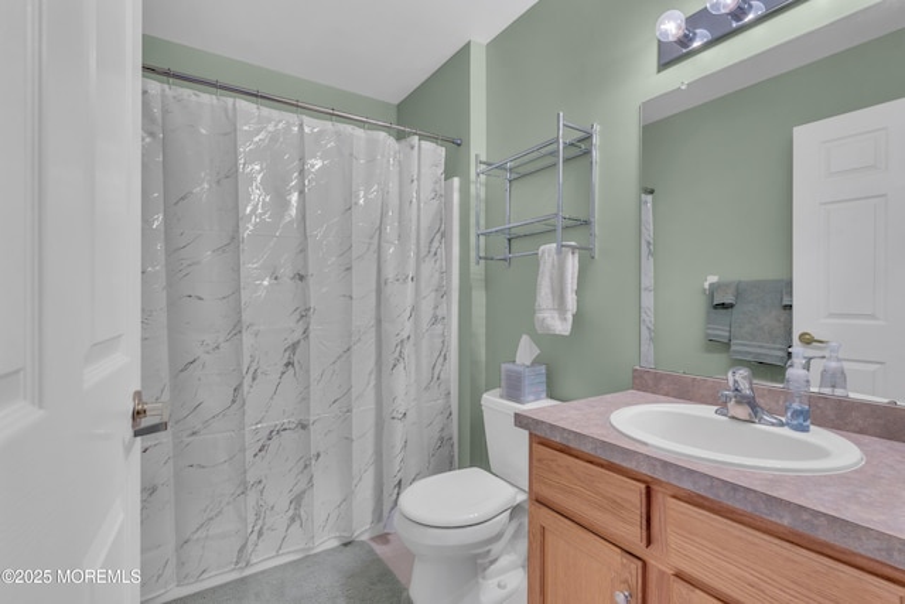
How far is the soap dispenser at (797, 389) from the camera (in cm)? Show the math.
Opposite edges: (797, 346), (797, 431)
Physical size ≈ 19.9 cm
Size in the image = 431 - 346 = 85 px
Focal length ≈ 420 px
Distance from the camera = focal length * physical size / size in the image = 420 * 19.9 / 85 = 98.3 cm
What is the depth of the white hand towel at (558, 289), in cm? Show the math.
Opposite edges: (564, 243), (557, 335)
Physical size ≈ 35.2 cm
Size in the image = sqrt((564 - 557)^2 + (335 - 243)^2) = 92 px
Distance from the camera = focal length * physical size / size in the image = 420 * 35.2 / 92 = 160.7 cm
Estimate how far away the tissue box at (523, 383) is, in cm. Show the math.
Opposite edges: (500, 383), (547, 383)
Physical size ≈ 19.1 cm
Size in the image = 547 - 500 = 47 px
Distance from the camera = focal length * physical size / size in the image = 420 * 19.1 / 47 = 170.7 cm
